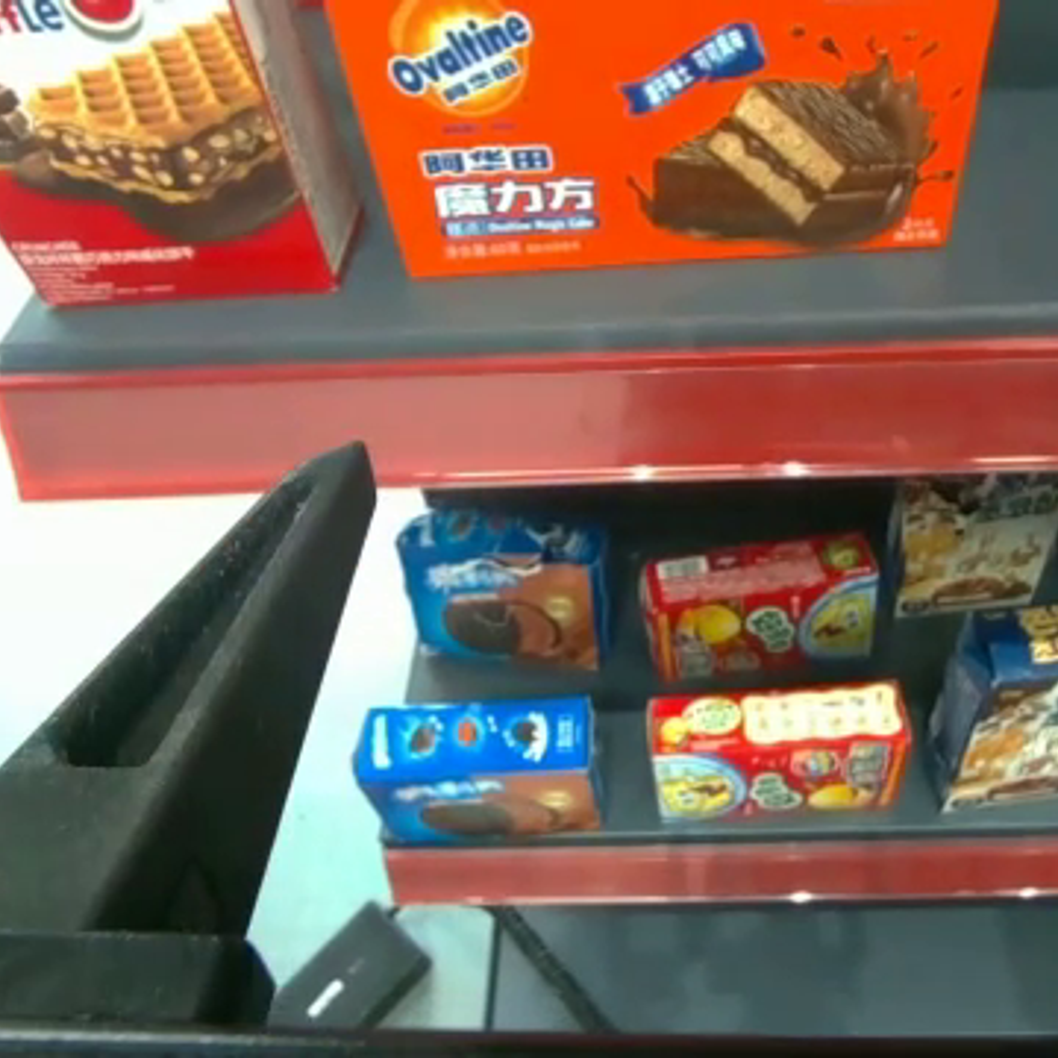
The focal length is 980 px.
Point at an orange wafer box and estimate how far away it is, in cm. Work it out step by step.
Location: (668, 133)
Opposite edges: (368, 138), (971, 138)
Apparent size = 971 - 368 = 603 px
Physical size ≈ 16.4 cm
Depth = focal length · physical size / apparent size = 980 · 16.4 / 603 = 26.7 cm
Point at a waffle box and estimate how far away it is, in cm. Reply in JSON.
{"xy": [116, 133], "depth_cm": 25.3}
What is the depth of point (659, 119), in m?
0.26
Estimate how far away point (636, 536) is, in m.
0.64
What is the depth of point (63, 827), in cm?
7.4
